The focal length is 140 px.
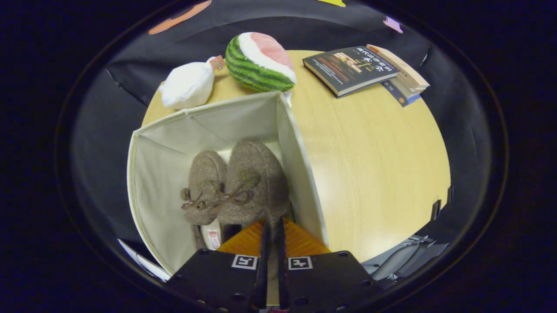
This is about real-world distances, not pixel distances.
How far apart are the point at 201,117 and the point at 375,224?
1.267 ft

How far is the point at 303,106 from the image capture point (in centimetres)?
30.7

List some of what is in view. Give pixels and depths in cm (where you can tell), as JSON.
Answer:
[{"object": "cream fabric storage box", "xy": [296, 143]}, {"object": "plush watermelon slice", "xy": [260, 61], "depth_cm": 20.1}, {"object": "white plush toy", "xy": [187, 84], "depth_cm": 21.0}]

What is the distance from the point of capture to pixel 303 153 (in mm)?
99

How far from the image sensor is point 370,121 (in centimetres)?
30.1

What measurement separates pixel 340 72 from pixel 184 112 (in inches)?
14.56

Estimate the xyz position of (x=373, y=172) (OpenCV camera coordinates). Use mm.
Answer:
(200, 34, 262)

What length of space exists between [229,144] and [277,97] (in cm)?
13.4

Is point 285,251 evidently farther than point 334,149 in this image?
No

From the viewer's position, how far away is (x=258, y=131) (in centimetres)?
19.3

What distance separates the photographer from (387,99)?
328 mm

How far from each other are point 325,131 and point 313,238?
0.820ft

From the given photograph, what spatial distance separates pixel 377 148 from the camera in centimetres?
27.8

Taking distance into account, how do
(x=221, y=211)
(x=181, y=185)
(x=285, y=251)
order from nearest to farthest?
(x=285, y=251) < (x=221, y=211) < (x=181, y=185)

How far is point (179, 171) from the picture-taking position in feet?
0.61

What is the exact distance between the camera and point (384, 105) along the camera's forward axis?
0.32 m

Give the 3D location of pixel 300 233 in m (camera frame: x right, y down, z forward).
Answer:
(0.015, 0.073, 0.103)

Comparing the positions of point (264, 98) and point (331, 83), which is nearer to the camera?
point (264, 98)
